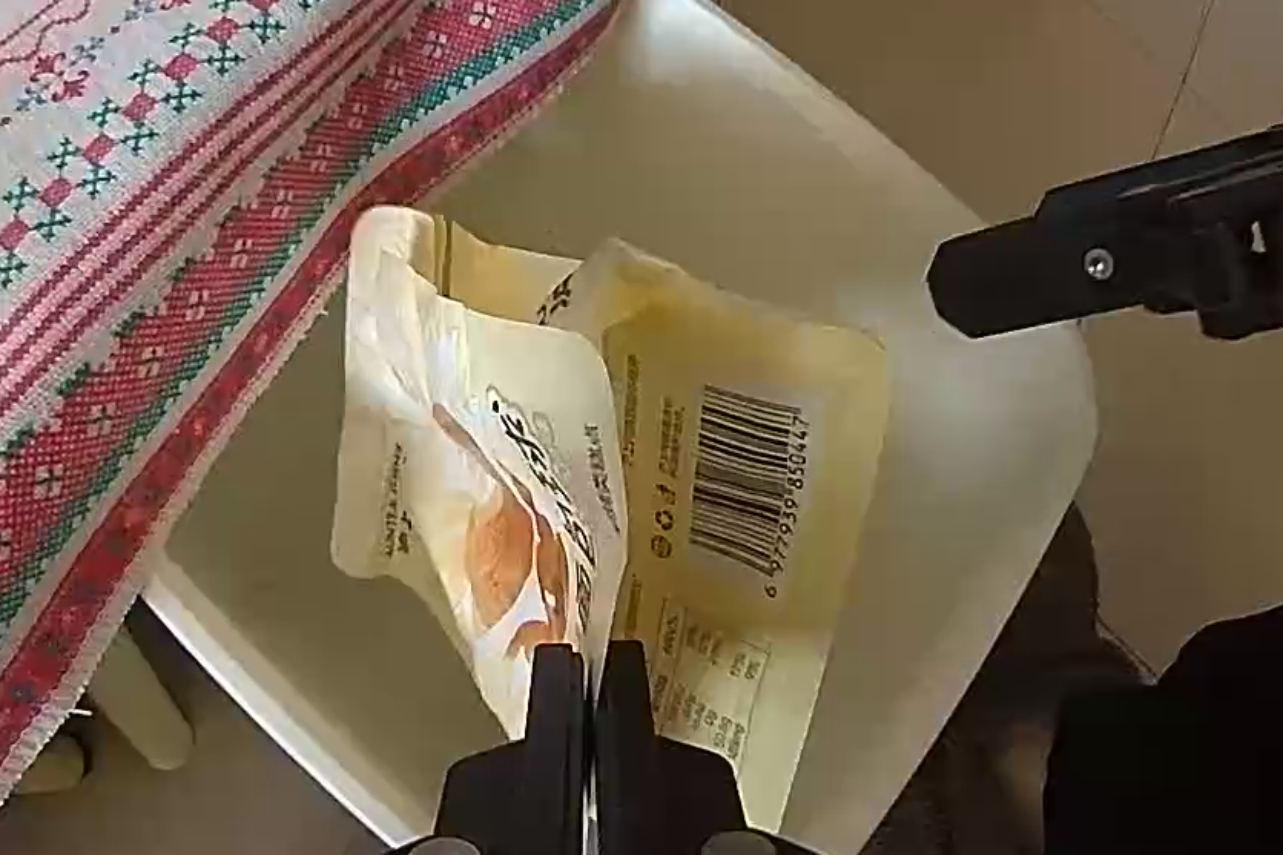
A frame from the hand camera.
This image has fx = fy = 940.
true length of the barcode at (748, 475) = 25 mm.
true distance the barcode at (748, 475) to the white bin at (688, 143) = 185 mm.
the barcode at (748, 475) measured width = 17 mm.
depth at the barcode at (748, 475) = 142 mm.
the white bin at (688, 143) observed depth = 297 mm.
